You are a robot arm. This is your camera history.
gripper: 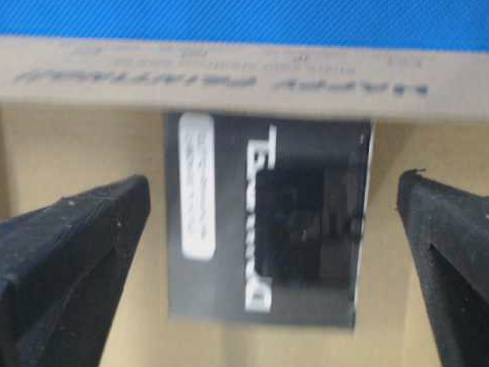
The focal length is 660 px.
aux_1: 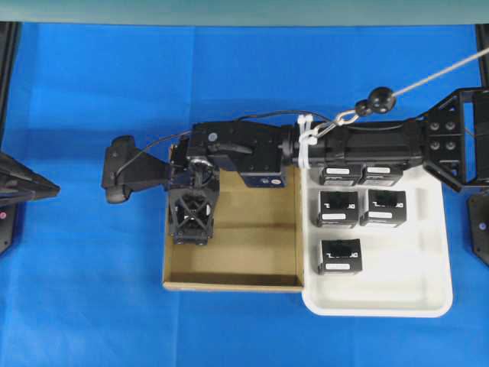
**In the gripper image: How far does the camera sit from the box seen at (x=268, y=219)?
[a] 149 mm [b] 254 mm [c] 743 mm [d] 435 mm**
a

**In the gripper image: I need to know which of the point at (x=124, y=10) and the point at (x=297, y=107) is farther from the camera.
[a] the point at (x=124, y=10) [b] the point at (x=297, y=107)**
a

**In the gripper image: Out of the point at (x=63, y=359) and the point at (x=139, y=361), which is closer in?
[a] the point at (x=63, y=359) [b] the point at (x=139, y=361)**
a

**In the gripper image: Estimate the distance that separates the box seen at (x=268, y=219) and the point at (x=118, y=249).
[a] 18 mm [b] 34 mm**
b

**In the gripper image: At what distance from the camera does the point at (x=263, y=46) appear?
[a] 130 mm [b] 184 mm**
b

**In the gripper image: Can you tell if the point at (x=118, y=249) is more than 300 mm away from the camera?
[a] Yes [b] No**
b

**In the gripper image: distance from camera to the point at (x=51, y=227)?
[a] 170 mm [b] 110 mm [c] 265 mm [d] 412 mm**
b

